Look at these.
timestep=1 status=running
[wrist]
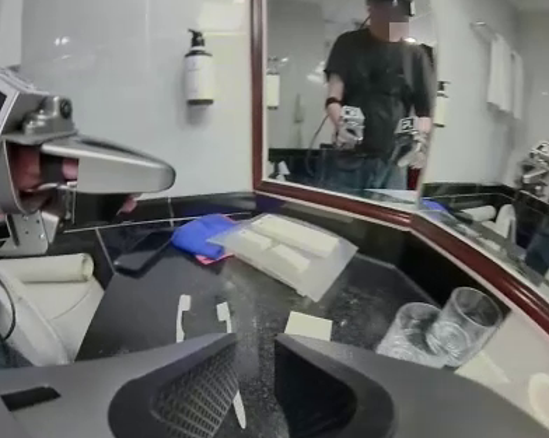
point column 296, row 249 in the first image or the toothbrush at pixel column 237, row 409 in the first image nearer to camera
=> toothbrush at pixel column 237, row 409 in the first image
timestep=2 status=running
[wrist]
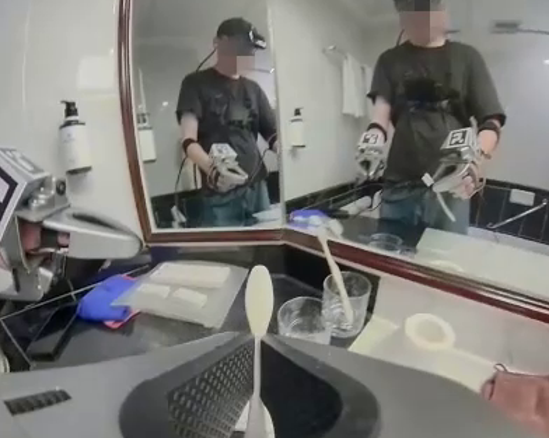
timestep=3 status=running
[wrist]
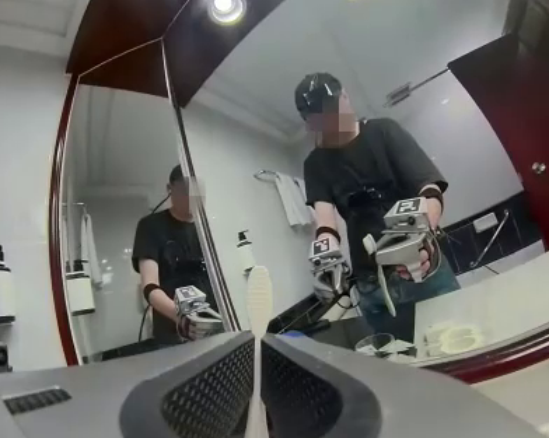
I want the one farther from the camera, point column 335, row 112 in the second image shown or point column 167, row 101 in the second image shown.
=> point column 335, row 112 in the second image shown
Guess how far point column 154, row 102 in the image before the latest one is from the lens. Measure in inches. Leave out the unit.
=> 17.5
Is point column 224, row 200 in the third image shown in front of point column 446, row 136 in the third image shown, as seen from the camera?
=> Yes
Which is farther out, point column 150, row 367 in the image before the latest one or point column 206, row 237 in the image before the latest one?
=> point column 206, row 237 in the image before the latest one
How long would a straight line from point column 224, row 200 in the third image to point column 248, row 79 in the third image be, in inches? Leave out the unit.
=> 31.7
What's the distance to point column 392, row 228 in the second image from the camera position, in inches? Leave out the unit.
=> 31.4
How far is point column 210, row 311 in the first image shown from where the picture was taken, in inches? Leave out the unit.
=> 12.5
